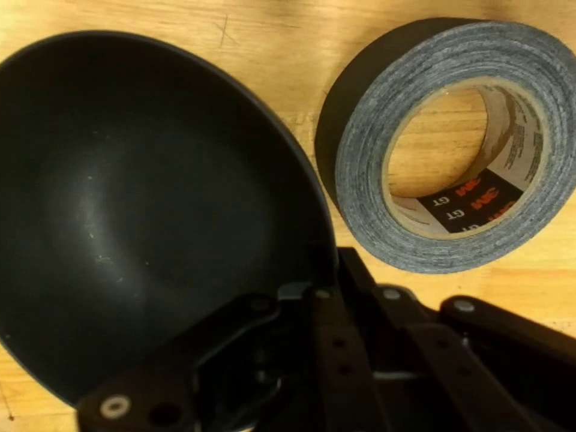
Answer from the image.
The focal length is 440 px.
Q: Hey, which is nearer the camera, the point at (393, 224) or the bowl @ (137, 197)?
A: the bowl @ (137, 197)
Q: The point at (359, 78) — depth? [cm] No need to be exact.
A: 21 cm
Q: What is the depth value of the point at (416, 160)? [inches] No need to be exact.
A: 11 in
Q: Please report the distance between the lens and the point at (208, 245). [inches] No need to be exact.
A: 8 in
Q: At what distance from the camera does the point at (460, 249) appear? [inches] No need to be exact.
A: 10 in
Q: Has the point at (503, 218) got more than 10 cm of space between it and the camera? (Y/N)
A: Y
